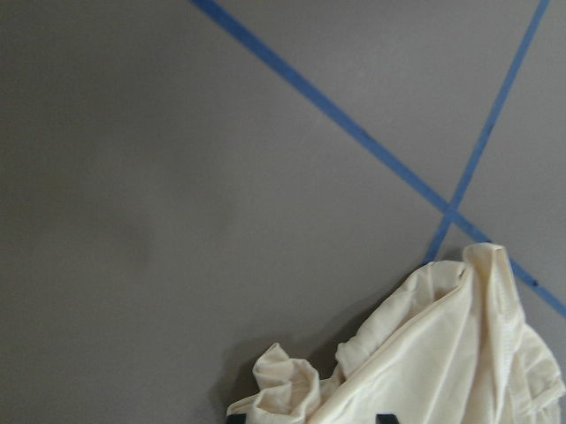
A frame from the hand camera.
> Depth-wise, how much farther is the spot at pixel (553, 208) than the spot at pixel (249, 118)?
The extra depth of the spot at pixel (553, 208) over the spot at pixel (249, 118) is 12.7 centimetres.
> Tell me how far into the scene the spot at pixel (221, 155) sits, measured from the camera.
The camera is separated from the spot at pixel (221, 155) by 23.4 centimetres.
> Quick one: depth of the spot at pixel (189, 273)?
The spot at pixel (189, 273) lies at roughly 23.1 centimetres from the camera.
